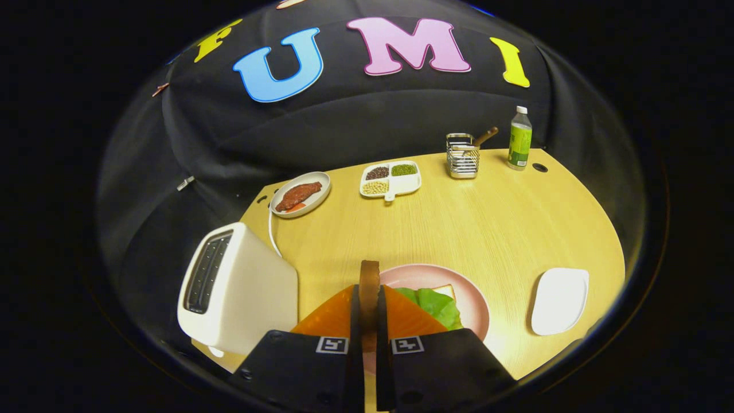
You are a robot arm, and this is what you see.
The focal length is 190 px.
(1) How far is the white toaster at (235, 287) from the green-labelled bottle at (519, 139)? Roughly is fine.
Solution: 63 cm
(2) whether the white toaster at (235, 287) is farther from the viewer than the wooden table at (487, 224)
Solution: no
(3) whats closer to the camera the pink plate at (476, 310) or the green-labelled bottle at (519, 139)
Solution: the pink plate
